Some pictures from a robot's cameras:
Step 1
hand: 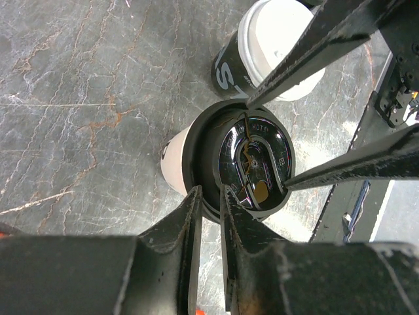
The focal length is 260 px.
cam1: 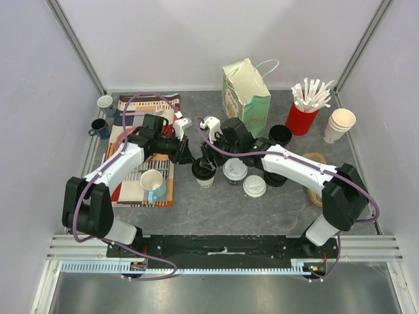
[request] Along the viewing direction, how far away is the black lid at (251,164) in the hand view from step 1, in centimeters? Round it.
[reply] It's roughly 17 centimetres from the lens.
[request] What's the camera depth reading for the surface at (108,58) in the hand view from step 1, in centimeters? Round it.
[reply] The camera is 24 centimetres from the surface at (108,58) in the hand view from step 1.
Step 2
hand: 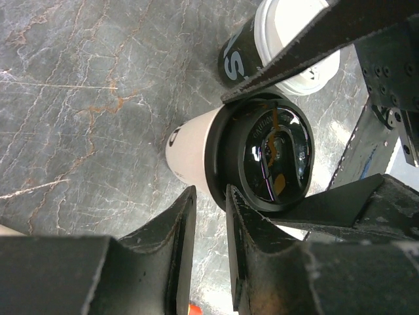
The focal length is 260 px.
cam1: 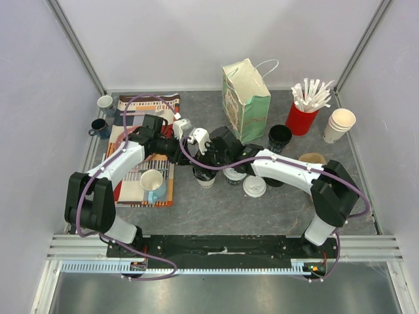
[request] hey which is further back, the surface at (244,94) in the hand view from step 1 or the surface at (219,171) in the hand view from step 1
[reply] The surface at (244,94) in the hand view from step 1 is further away.
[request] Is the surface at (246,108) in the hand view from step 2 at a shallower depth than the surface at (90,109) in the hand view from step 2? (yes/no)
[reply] Yes
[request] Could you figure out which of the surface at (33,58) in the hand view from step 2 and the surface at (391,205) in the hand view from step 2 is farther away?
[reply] The surface at (33,58) in the hand view from step 2.
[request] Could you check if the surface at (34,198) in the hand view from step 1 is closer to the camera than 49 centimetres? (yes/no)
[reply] Yes
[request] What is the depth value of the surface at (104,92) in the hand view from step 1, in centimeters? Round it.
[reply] The depth is 24 centimetres.
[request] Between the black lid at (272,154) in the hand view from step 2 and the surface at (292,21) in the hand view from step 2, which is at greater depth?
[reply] It would be the surface at (292,21) in the hand view from step 2.
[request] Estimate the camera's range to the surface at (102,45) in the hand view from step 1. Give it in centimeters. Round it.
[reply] That's 24 centimetres.
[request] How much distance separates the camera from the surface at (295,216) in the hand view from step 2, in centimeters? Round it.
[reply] The surface at (295,216) in the hand view from step 2 sits about 16 centimetres away.
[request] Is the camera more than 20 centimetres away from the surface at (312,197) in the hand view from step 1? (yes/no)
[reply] Yes
